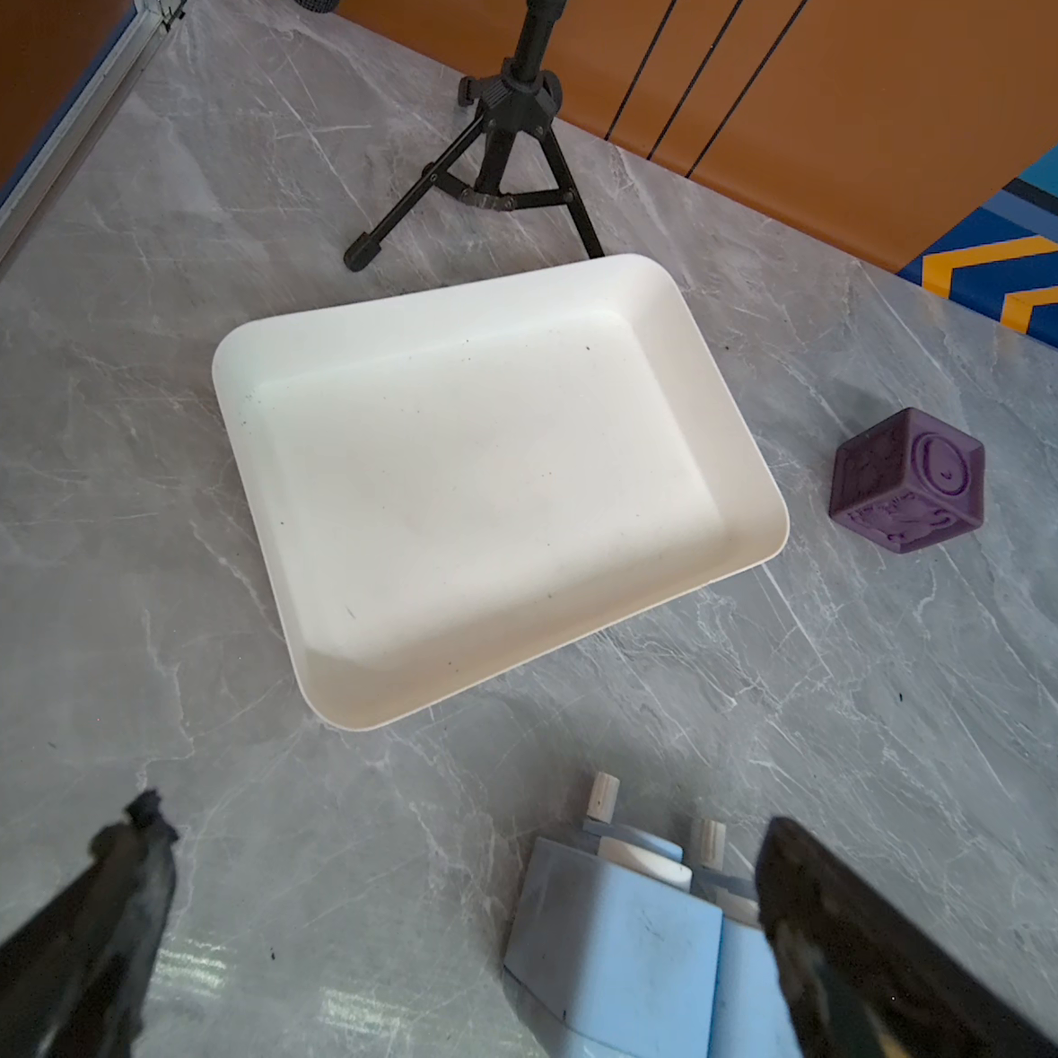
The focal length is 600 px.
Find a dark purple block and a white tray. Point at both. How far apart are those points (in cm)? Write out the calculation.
Dark purple block: at (905, 480), depth: about 34.8 cm
White tray: at (504, 472), depth: about 34.4 cm
Offset across the image: about 23.2 cm
Depth offset = 34.8 - 34.4 = 0.4 cm
Distance = sqrt(offset across the image^2 + depth offset^2) = sqrt(23.2^2 + 0.4^2) = 23.2 cm
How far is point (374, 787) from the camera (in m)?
0.28
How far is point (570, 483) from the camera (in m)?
0.35
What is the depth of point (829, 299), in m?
0.46
